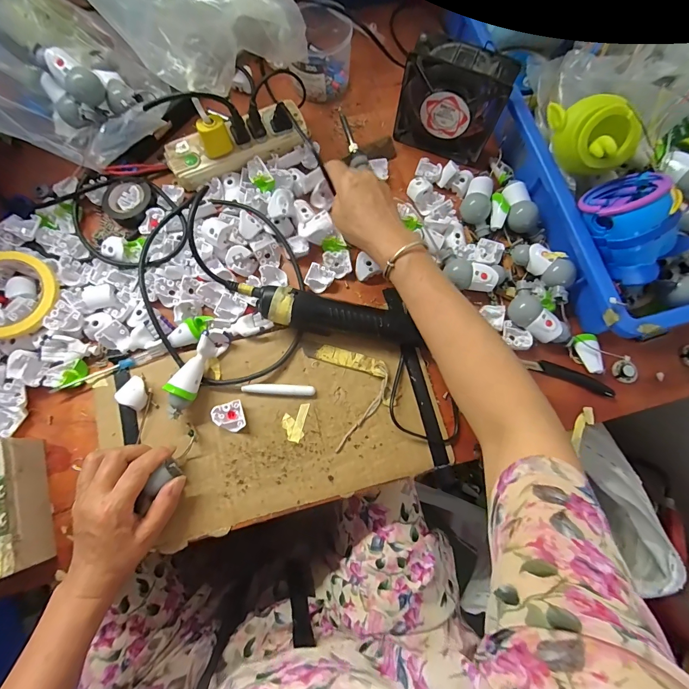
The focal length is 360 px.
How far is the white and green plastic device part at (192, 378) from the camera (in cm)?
39.3
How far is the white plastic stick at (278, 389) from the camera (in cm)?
40.2
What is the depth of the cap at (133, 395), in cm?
39.5
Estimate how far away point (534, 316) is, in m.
0.405
